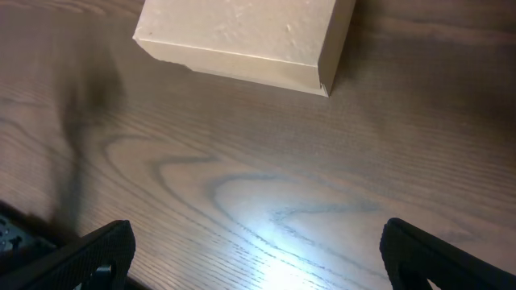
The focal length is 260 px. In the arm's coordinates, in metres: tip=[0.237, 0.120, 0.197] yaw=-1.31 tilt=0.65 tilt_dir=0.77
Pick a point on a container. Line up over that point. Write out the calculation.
Container: pixel (243, 36)
Where the gripper would land: (322, 198)
Error right in the picture: about -0.051 m
Error up in the picture: about 0.143 m
Picture right, in the arm's axes = (cos(yaw), sin(yaw)) = (cos(-1.31), sin(-1.31)) = (0.258, -0.966)
Picture up, in the arm's axes = (-sin(yaw), cos(yaw)) = (0.966, 0.258)
Move = error right * picture right + error up * picture up = -0.051 * (0.258, -0.966) + 0.143 * (0.966, 0.258) = (0.125, 0.086) m
Target = tip + move = (0.237, 0.120) + (0.125, 0.086) = (0.362, 0.206) m
Distance to move = sqrt(0.125^2 + 0.086^2) = 0.152 m
Lined up already (within 0.02 m)? 0.152 >= 0.02, so no
